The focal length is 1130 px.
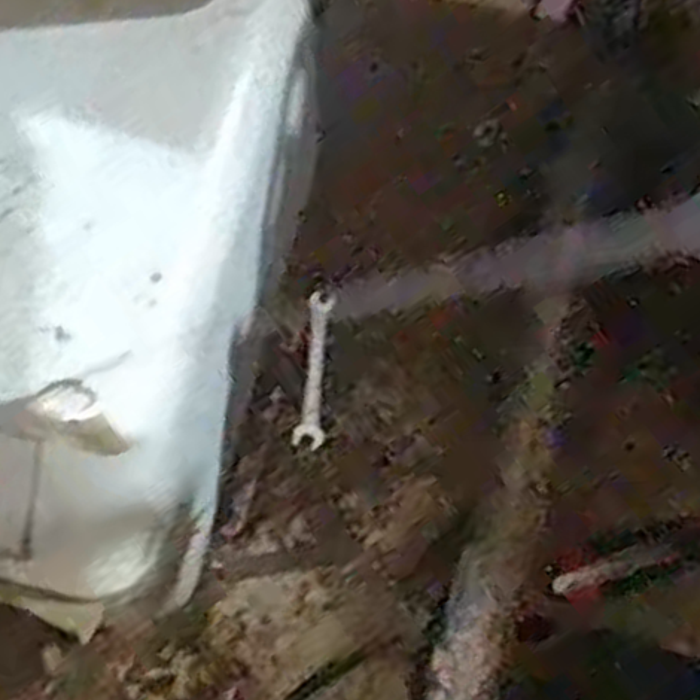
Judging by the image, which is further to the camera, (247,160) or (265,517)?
(265,517)

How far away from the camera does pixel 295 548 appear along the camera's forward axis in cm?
78.7

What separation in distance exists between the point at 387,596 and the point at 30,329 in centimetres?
35.0

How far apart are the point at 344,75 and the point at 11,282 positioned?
1.342 feet

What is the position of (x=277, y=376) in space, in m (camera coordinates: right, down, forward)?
(-0.053, 0.019, 0.816)

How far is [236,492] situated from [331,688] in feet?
0.494

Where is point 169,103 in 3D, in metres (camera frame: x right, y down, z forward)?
(-0.093, -0.126, 0.579)

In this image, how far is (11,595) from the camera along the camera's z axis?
0.573 metres

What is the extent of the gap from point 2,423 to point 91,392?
4.8 centimetres

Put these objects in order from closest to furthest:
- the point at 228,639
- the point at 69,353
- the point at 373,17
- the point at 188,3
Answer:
the point at 69,353, the point at 188,3, the point at 228,639, the point at 373,17

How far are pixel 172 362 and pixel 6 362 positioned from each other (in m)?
0.080

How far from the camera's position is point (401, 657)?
2.565ft

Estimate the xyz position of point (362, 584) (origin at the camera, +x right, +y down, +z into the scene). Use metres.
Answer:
(0.008, 0.164, 0.785)

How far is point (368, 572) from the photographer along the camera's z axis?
787 millimetres

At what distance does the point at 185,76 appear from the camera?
1.914ft

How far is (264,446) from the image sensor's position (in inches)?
31.66

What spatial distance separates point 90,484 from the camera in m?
0.553

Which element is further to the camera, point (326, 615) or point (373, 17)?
point (373, 17)

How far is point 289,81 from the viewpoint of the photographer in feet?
2.073

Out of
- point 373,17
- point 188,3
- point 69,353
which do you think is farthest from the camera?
point 373,17

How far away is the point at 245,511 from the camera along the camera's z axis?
792 mm

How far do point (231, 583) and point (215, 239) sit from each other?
11.52 inches

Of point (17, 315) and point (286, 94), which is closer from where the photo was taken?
point (17, 315)
